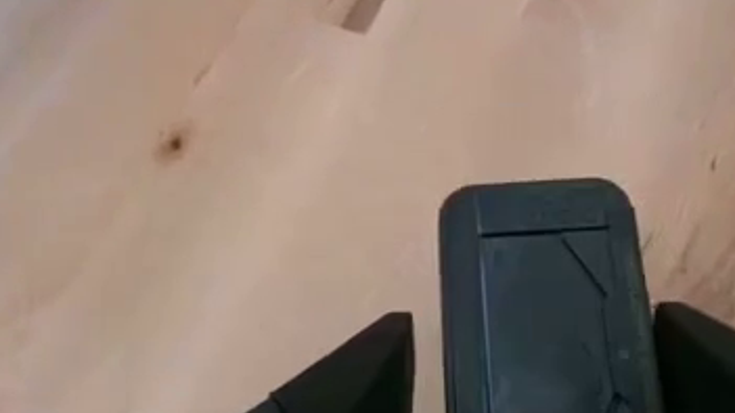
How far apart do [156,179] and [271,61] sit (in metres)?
0.053

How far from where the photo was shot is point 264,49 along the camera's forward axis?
0.234m

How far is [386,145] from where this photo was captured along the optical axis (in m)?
0.210

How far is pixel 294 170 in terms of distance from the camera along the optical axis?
8.35 inches

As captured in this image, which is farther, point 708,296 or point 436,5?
point 436,5

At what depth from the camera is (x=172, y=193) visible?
21.5 cm

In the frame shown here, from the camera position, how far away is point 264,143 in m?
0.218

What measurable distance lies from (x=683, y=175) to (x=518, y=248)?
0.369 ft

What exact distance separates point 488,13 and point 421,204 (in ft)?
0.240

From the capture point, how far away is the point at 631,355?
0.305 ft

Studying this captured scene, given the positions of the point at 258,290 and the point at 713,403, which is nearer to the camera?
the point at 713,403

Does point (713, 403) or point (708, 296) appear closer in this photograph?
point (713, 403)

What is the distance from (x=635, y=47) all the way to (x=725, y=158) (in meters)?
0.047

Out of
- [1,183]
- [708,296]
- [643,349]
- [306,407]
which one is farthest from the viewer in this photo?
[1,183]

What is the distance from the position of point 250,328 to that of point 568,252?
114 millimetres

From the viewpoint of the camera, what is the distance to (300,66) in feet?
0.749

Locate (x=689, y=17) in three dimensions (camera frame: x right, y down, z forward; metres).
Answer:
(0.106, -0.063, 0.212)

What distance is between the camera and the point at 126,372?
194 millimetres

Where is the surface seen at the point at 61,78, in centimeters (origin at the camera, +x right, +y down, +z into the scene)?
(-10.0, -4.2, 24.2)

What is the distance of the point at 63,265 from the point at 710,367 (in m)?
0.186

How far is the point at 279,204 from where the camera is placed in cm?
20.8

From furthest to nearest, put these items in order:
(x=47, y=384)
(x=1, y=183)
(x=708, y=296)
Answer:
(x=1, y=183)
(x=47, y=384)
(x=708, y=296)

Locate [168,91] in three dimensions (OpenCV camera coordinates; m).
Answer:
(-0.063, -0.037, 0.233)
